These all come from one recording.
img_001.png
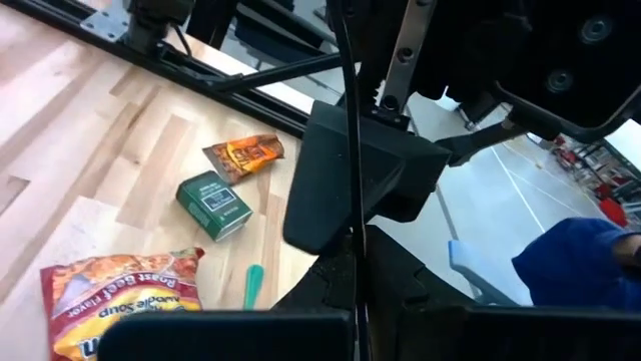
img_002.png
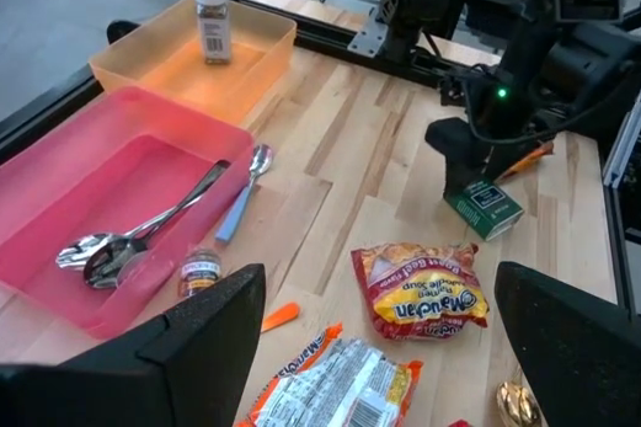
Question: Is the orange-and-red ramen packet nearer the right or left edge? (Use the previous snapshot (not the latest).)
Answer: left

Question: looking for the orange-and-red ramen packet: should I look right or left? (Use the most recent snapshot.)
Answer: right

